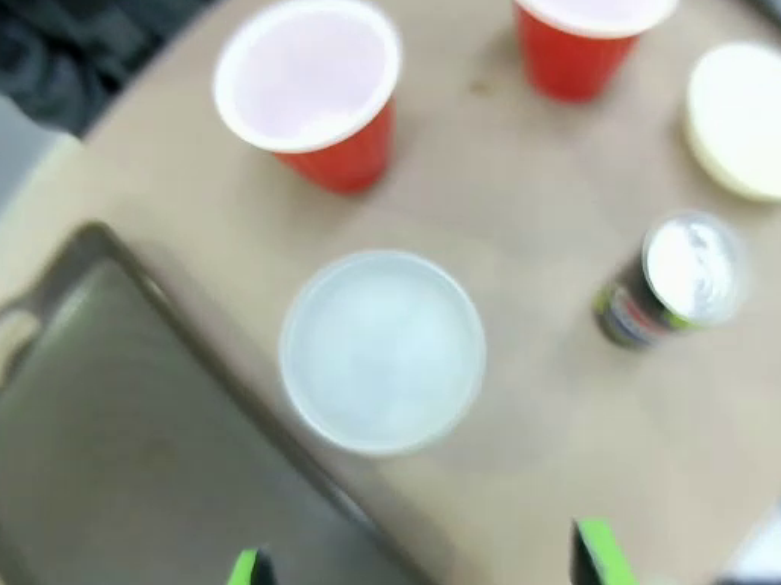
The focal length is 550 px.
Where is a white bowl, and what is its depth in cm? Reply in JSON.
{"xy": [383, 351], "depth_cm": 34.7}
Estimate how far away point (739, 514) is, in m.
0.307
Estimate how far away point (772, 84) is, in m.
0.287
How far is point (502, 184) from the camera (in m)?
0.352
